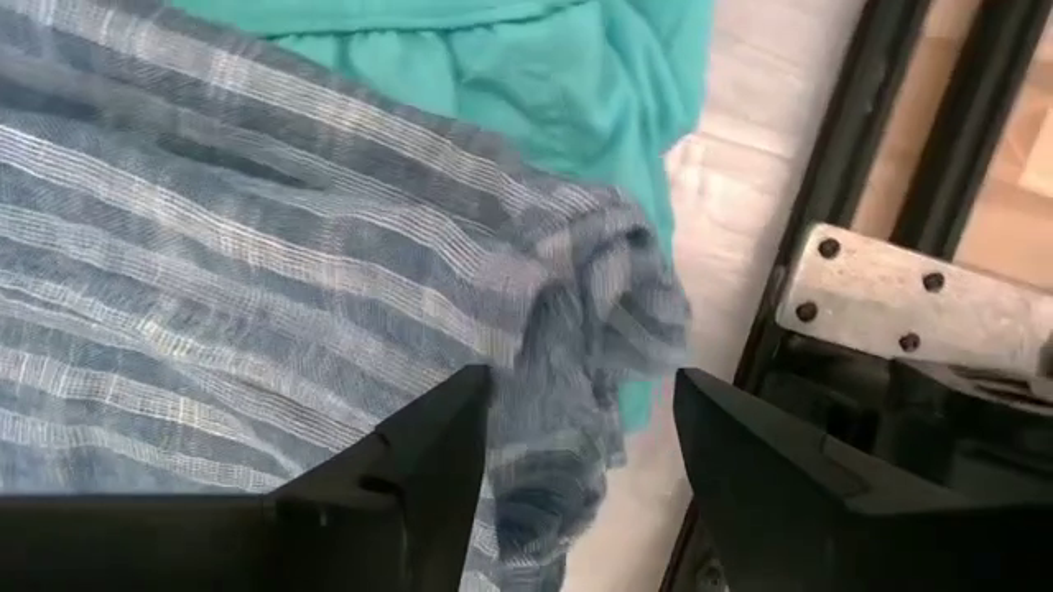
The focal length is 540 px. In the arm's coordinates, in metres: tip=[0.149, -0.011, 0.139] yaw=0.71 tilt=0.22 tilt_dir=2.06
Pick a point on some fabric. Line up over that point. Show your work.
Fabric: pixel (287, 245)
Spot straight below the gripper: (536, 293)
Error right in the image ~ -0.067 m
Error up in the image ~ 0.028 m
Image right, in the arm's axes = (cos(yaw), sin(yaw)) = (cos(0.71), sin(0.71)) = (0.758, 0.652)
Image up, in the arm's axes = (-sin(yaw), cos(yaw)) = (-0.652, 0.758)
Move = error right * image right + error up * image up = -0.067 * (0.758, 0.652) + 0.028 * (-0.652, 0.758) = (-0.069, -0.022) m
Target = tip + move = (0.149, -0.011) + (-0.069, -0.022) = (0.080, -0.033) m
Length of the move = sqrt((-0.069)**2 + (-0.022)**2) = 0.072 m
Lined up before the move (within 0.02 m)? 0.072 >= 0.02, so no
